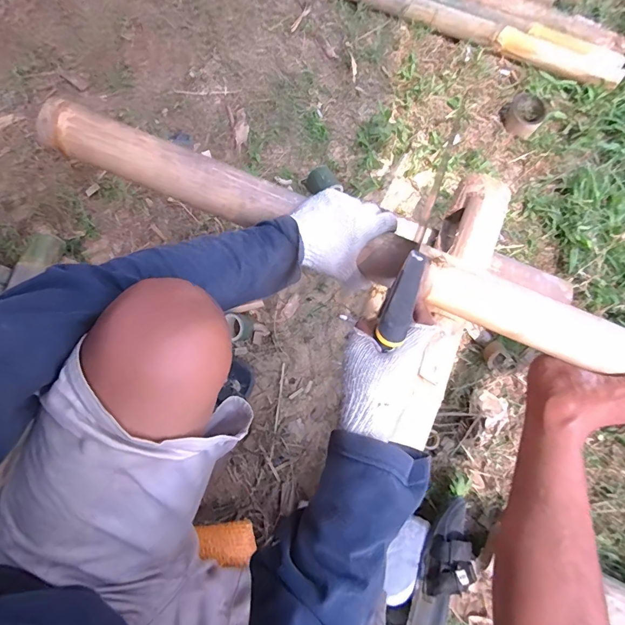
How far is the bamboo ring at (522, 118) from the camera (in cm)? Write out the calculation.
Edge pixels: (506, 131), (539, 98)
Physical size ~ 10.3 cm
Size in pixels = sqrt((539 - 506)**2 + (131 - 98)**2) = 47 px
Focal length ~ 390 px
Depth = focal length * physical size / size in pixels = 390 * 10.3 / 47 = 85.5 cm
